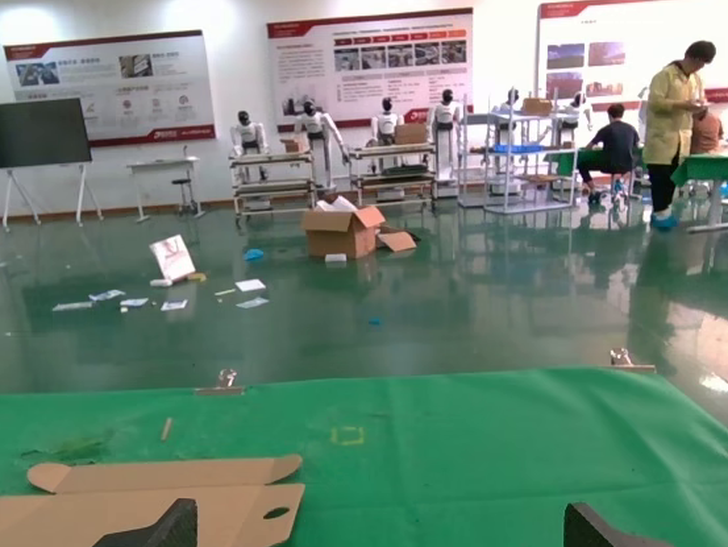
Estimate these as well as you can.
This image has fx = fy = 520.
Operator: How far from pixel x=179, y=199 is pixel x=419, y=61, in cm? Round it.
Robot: 368 cm
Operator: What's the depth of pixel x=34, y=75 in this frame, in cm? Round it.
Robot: 623 cm
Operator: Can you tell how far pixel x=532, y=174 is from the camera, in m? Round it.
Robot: 6.30 m
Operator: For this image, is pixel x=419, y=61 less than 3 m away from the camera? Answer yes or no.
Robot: no
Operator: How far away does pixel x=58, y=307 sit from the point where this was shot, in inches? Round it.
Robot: 146 in
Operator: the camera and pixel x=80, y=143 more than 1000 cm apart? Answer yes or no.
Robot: no
